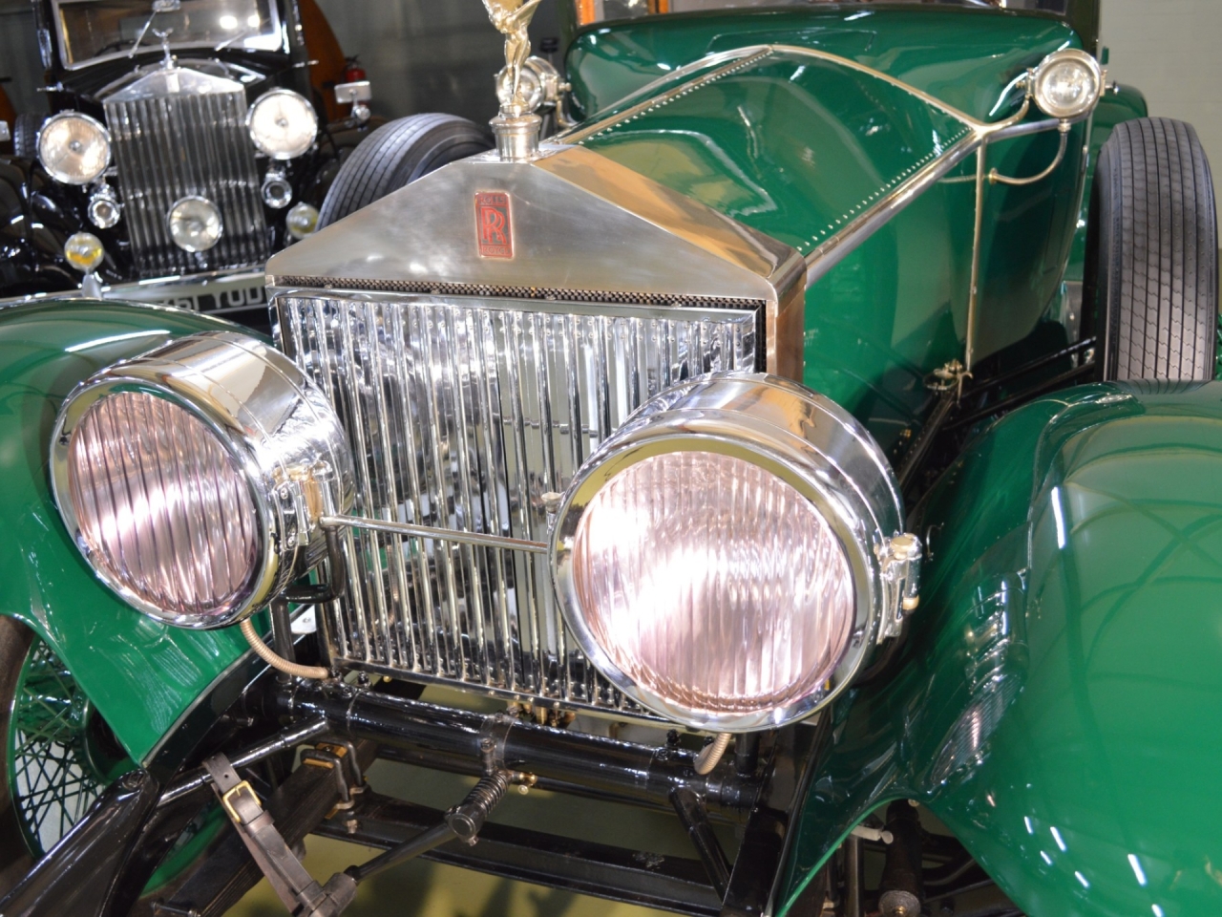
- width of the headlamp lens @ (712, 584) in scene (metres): 0.25
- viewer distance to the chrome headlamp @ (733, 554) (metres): 1.47
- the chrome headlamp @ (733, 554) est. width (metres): 0.29
